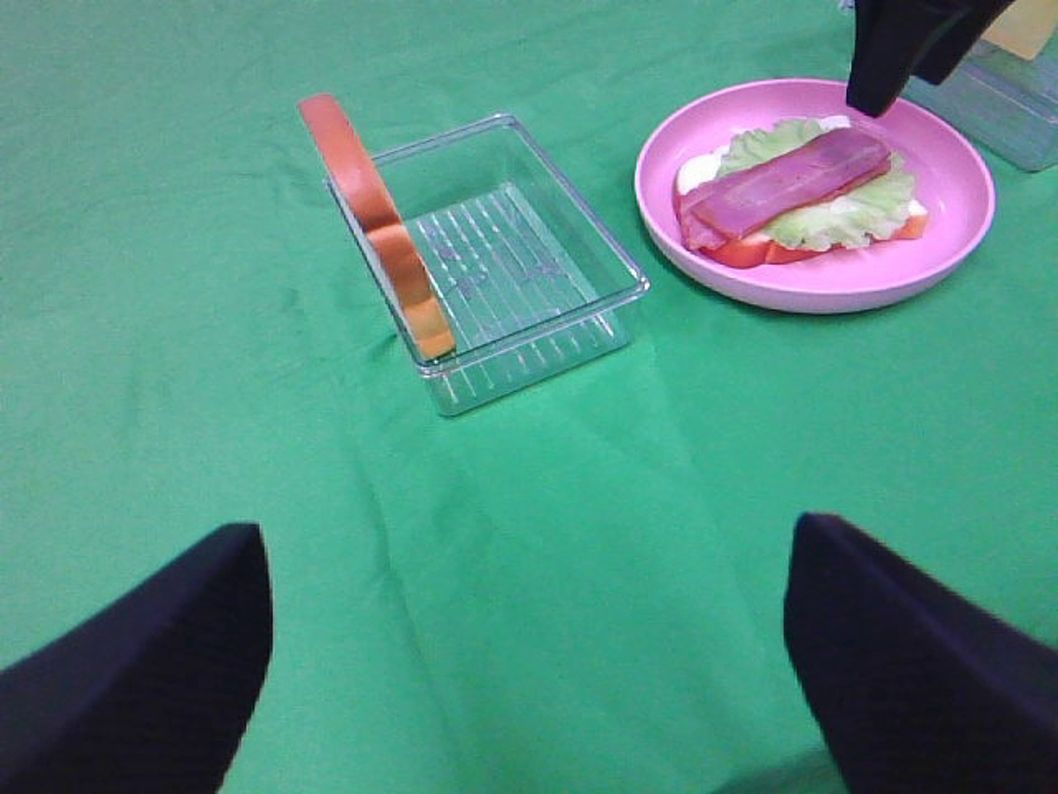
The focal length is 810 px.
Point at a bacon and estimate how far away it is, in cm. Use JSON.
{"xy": [733, 205], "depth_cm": 48.9}
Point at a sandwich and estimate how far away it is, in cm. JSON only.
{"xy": [802, 189], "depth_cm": 48.2}
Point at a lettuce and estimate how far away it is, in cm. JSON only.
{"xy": [865, 215], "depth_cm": 48.7}
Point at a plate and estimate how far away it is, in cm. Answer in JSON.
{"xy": [883, 273], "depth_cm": 48.5}
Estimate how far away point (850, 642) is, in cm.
10.1
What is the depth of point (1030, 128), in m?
0.57
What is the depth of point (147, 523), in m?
0.42
